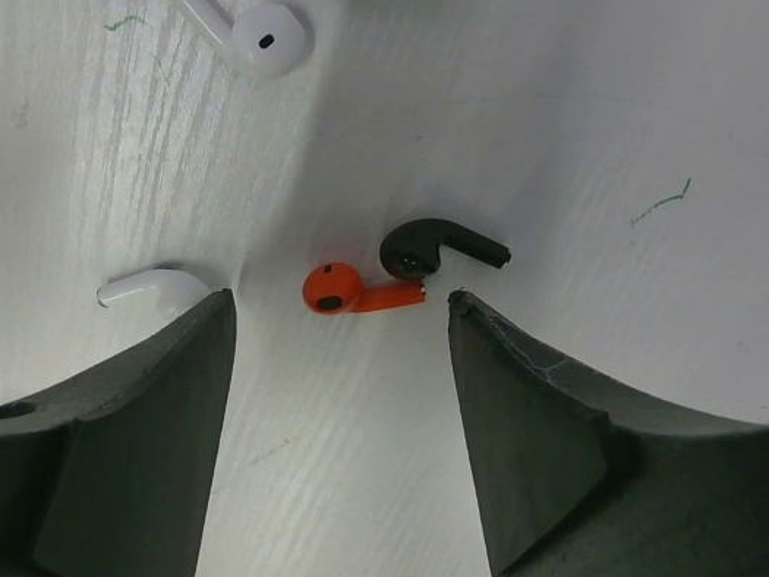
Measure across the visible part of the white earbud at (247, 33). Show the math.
True size ≈ 2.8 cm
Edges: (182, 12), (303, 51)
Size in the image = √((303 − 182)² + (51 − 12)²) = 127 px
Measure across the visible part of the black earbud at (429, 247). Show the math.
True size ≈ 2.8 cm
Edges: (379, 255), (489, 239)
Size in the image = √((489 − 379)² + (255 − 239)²) = 111 px
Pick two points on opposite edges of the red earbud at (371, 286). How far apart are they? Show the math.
True size ≈ 3.1 cm
Edges: (303, 290), (421, 284)
Size in the image = √((421 − 303)² + (290 − 284)²) = 118 px
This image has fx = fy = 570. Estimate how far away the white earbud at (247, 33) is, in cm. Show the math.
Distance from the camera = focal length × true size ÷ size in the image = 570 × 2.8 ÷ 127 = 12.6 cm
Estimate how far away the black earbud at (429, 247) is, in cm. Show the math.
Distance from the camera = focal length × true size ÷ size in the image = 570 × 2.8 ÷ 111 = 14.4 cm
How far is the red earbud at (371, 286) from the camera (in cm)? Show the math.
Distance from the camera = focal length × true size ÷ size in the image = 570 × 3.1 ÷ 118 = 15.0 cm
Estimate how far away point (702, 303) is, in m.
0.15
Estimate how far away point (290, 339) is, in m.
0.16
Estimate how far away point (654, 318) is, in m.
0.15
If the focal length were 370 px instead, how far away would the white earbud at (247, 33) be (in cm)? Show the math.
Distance from the camera = focal length × true size ÷ size in the image = 370 × 2.8 ÷ 127 = 8.2 cm
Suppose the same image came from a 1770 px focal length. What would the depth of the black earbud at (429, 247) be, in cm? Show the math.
Distance from the camera = focal length × true size ÷ size in the image = 1770 × 2.8 ÷ 111 = 44.6 cm
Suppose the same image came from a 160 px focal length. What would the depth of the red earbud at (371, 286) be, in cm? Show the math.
Distance from the camera = focal length × true size ÷ size in the image = 160 × 3.1 ÷ 118 = 4.2 cm
